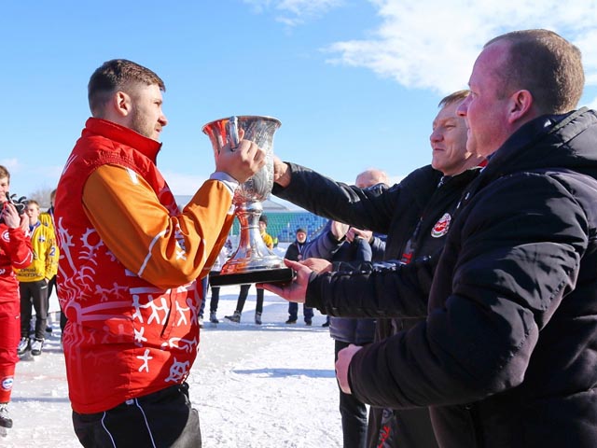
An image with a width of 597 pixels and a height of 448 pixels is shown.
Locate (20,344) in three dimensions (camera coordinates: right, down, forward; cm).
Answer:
(-362, 157, 726)

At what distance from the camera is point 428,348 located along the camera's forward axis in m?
1.14

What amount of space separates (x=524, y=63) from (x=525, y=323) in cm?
68

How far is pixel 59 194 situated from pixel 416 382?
140cm

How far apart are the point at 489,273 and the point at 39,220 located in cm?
812

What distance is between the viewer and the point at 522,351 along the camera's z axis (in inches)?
42.3

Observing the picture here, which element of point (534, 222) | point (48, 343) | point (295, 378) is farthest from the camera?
point (48, 343)

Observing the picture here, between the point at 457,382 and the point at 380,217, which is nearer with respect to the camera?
the point at 457,382

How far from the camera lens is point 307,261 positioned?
2.33m

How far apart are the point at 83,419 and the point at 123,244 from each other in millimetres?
657

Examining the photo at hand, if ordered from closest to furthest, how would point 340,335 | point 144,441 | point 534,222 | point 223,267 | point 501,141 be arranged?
point 534,222 < point 501,141 < point 144,441 < point 223,267 < point 340,335

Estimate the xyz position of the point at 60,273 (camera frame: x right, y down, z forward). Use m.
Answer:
(-0.86, 0.18, 2.01)

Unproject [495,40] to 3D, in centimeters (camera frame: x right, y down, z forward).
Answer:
(52, -49, 147)

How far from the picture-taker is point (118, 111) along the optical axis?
2.06 metres

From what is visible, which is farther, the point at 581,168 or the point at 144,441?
the point at 144,441

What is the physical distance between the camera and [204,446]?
3.94 meters

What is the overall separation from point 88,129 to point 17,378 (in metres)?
5.08

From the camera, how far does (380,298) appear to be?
190 cm

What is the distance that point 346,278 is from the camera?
193 cm

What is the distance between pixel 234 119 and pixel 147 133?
1.09 ft

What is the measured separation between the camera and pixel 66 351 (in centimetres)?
194

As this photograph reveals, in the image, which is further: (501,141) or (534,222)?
(501,141)

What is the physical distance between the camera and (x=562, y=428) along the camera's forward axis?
1.17 meters
